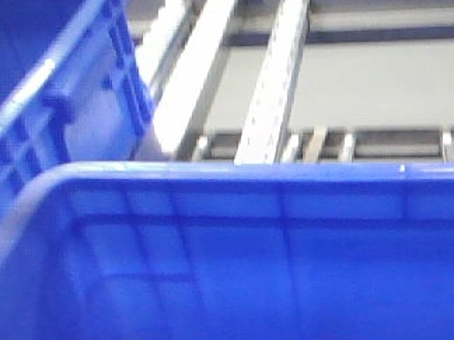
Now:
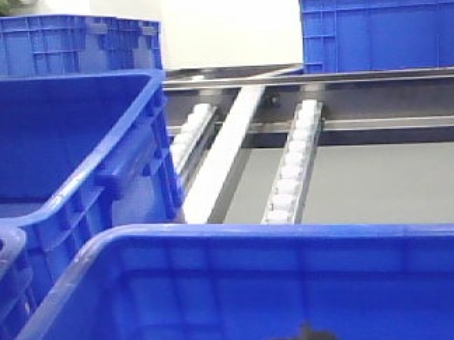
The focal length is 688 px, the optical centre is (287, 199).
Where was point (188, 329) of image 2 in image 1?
[155, 279]
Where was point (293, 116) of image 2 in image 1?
[276, 11]
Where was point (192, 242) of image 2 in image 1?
[154, 185]
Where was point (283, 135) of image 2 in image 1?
[266, 33]
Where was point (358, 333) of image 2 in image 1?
[349, 284]
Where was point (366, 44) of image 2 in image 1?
out of view
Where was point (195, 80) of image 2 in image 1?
out of view
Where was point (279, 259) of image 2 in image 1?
[258, 205]
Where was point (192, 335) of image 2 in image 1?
[161, 285]
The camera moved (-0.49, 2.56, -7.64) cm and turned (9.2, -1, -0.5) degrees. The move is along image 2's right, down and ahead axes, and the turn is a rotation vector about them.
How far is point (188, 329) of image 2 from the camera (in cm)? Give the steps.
Match in image 1: (155, 279)
Lens distortion: small
Without the rotation = (155, 279) rotated by (-9.2, 1, 0.5) degrees = (162, 392)
Parallax in y = 392 - 329 = 63 px
Pixels from centre = 392 - 199 = 193 px
Depth = (focal length × move down - pixels from centre × move ahead) / parallax = (688 × 2.56 - 193 × (-7.64)) / 63 = (1761.28 - (-1474.52)) / 63 = 3235.8 / 63 = 51.4 cm
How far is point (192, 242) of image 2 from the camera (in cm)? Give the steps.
Match in image 1: (154, 185)
Lens distortion: small
Without the rotation = (154, 185) rotated by (-9.2, 1, 0.5) degrees = (165, 295)
Parallax in y = 295 - 242 = 53 px
Pixels from centre = 295 - 199 = 96 px
Depth = (focal length × move down - pixels from centre × move ahead) / parallax = (688 × 2.56 - 96 × (-7.64)) / 53 = (1761.28 - (-733.44)) / 53 = 2494.72 / 53 = 47.1 cm
